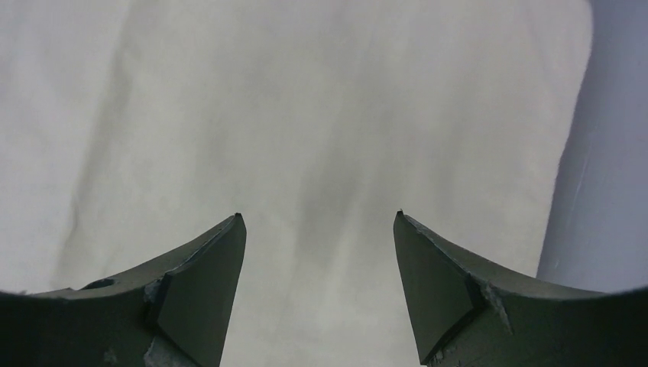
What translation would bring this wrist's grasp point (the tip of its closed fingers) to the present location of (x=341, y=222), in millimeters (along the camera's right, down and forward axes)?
(15, 9, 74)

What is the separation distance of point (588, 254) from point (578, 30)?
164 mm

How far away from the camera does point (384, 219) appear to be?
0.750ft

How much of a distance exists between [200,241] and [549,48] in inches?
10.73

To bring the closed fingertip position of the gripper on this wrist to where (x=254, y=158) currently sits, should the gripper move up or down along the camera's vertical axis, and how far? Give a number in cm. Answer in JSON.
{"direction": "up", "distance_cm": 3.3}

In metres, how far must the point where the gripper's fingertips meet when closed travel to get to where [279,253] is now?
0.079

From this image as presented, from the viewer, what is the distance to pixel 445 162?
233 mm

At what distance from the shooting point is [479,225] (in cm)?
24.0

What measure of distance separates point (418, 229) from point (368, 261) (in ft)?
0.381

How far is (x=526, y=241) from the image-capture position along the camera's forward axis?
0.804ft

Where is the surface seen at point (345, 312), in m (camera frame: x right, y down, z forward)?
(0.016, 0.088, 0.227)

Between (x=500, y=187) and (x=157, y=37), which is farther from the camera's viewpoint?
(x=500, y=187)

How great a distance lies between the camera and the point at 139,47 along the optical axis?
7.78 inches

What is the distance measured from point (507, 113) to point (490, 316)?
0.708 ft

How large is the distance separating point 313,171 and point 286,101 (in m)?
0.049

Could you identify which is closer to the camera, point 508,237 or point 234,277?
point 234,277

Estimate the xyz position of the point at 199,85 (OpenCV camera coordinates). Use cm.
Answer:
(-7.7, -6.2, 20.4)

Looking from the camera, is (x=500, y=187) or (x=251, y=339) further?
(x=500, y=187)

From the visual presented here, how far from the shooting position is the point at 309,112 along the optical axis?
216 mm

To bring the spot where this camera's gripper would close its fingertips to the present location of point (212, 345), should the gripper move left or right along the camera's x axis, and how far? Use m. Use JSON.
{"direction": "left", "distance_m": 0.034}

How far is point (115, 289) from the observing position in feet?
0.221

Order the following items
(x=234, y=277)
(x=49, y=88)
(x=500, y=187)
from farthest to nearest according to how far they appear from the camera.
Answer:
(x=500, y=187)
(x=49, y=88)
(x=234, y=277)

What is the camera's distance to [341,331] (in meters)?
0.228

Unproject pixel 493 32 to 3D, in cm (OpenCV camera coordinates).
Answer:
(12.2, -10.8, 23.3)

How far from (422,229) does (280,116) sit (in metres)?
0.128

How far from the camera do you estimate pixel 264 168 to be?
0.214 m

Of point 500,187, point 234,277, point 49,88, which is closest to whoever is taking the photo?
point 234,277
